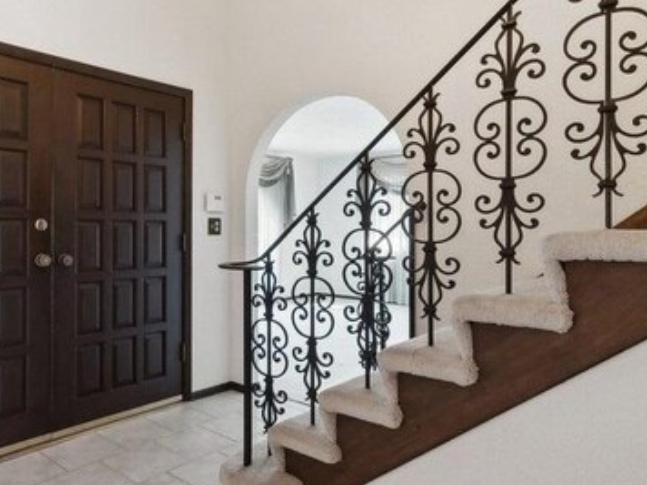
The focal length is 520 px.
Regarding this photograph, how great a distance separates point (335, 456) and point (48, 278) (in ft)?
5.89

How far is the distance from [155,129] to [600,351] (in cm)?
269

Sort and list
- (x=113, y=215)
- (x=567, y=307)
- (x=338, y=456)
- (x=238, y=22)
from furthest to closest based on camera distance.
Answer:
(x=238, y=22)
(x=113, y=215)
(x=338, y=456)
(x=567, y=307)

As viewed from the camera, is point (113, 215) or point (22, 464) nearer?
point (22, 464)

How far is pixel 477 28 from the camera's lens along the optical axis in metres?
2.75

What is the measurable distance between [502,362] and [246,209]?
2391mm

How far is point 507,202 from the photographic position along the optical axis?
173 centimetres

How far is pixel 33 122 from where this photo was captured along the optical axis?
2.54 m

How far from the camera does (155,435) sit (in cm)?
298

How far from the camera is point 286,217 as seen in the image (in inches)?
355

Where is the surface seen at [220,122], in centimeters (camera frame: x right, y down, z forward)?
(-77, -89, 371)

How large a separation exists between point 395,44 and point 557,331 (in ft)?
6.58

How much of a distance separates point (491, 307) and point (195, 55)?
2.74 metres

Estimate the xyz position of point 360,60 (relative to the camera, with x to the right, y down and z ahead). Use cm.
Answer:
(20, -110, 315)

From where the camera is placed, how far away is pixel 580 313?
1562 millimetres

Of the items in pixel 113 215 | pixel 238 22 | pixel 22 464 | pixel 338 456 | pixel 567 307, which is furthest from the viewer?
pixel 238 22

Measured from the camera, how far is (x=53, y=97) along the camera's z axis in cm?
264

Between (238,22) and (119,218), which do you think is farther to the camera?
(238,22)

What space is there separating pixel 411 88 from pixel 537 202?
34.8 inches

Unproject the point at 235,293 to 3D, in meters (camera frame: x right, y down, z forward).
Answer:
(-0.68, 0.38, 3.84)

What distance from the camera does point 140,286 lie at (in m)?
3.20

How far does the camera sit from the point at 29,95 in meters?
2.53

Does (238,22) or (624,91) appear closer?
(624,91)
